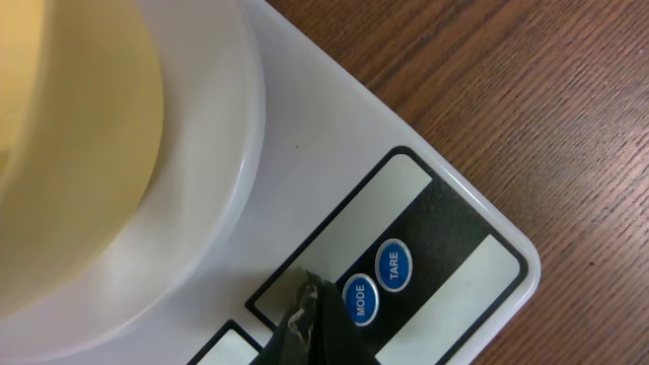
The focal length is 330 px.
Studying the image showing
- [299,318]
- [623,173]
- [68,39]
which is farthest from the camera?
[623,173]

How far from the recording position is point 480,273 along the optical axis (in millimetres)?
98

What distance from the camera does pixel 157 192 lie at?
88mm

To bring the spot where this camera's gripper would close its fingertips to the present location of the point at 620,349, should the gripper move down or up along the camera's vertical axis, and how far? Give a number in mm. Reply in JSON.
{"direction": "down", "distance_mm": 21}

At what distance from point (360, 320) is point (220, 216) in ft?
0.17

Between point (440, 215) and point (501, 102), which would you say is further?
point (501, 102)

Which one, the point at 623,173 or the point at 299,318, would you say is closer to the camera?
the point at 299,318

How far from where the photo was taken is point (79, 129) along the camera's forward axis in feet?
0.29

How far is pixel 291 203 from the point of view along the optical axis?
0.10m

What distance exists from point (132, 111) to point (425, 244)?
0.298 ft

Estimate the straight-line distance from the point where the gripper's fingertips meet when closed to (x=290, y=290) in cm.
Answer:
1.0

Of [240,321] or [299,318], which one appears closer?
[299,318]

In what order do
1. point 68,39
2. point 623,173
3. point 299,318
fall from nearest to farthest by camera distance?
1. point 299,318
2. point 68,39
3. point 623,173

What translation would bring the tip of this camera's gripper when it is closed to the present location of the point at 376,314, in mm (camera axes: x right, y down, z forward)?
(16, 5, 3)

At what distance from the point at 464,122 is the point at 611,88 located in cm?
5.2

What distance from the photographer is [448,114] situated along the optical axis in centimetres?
12.1

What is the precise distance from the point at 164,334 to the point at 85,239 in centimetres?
3.6

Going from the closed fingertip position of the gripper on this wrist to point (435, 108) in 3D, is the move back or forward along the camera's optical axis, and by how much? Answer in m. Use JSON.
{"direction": "forward", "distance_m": 0.026}

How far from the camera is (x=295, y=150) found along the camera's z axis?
0.330ft

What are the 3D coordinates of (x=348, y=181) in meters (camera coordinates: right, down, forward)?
(0.007, 0.000, 0.099)

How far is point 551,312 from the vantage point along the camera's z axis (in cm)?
11.0

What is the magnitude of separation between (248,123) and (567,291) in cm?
11.7

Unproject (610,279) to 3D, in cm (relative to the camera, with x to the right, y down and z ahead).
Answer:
(9.6, 3.2, 10.9)

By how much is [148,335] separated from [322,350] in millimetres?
67

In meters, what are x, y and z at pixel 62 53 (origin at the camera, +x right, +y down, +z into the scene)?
(-0.073, -0.036, 0.091)

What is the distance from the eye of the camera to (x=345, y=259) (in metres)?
0.10

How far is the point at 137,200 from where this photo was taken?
88mm
